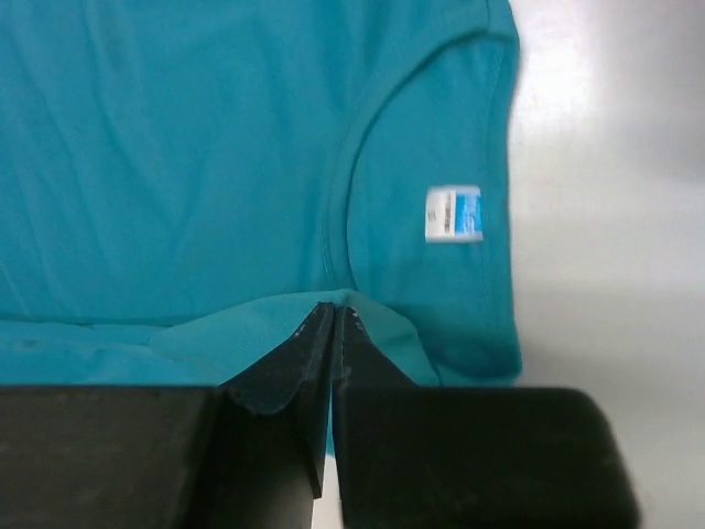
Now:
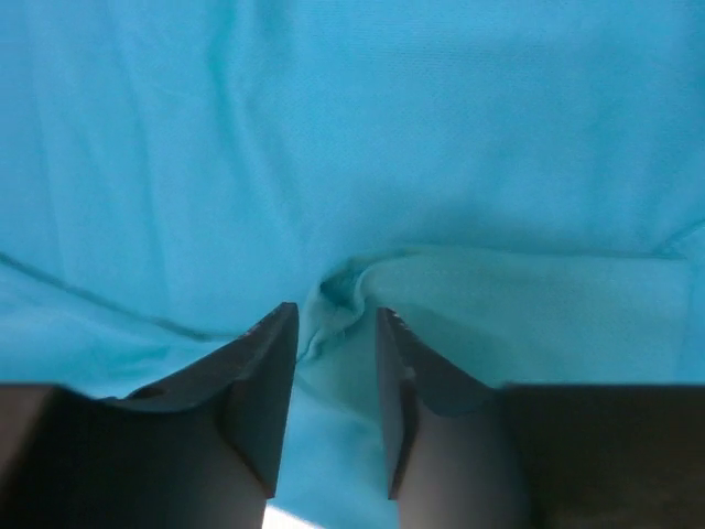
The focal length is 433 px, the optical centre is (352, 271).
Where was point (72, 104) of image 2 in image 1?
[26, 161]
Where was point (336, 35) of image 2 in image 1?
[145, 63]
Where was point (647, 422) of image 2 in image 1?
on the gripper
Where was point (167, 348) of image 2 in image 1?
[106, 307]
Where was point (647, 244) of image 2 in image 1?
[334, 114]
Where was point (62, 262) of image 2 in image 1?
[37, 271]
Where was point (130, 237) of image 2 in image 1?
[71, 235]
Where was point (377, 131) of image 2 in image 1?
[180, 109]
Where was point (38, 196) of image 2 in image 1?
[17, 230]
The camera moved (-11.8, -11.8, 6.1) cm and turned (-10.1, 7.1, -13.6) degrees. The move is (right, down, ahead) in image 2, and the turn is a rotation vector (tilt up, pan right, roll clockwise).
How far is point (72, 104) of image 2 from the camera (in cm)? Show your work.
Match in image 1: (26, 161)
Lens distortion: small
With the camera's turn undone = (26, 161) rotated by (10.1, -7.1, 13.6) degrees = (-47, -41)
Shift in y = -41 - 104 = -145 px
Pixels from centre = -41 - 271 = -312 px
Depth = (focal length * move down - pixels from centre * move ahead) / shift = (433 * (-11.8) - (-312) * 6.1) / (-145) = (-5109.4 - (-1903.2)) / (-145) = -3206.2 / (-145) = 22.1 cm
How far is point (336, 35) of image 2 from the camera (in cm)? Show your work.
Match in image 1: (145, 63)
Lens distortion: small
With the camera's turn undone = (145, 63) rotated by (10.1, -7.1, 13.6) degrees = (121, -121)
Shift in x = 121 - 336 = -215 px
Pixels from centre = 121 - 352 = -231 px
Depth = (focal length * move right - pixels from centre * move ahead) / shift = (433 * (-11.8) - (-231) * 6.1) / (-215) = (-5109.4 - (-1409.1)) / (-215) = -3700.3 / (-215) = 17.2 cm
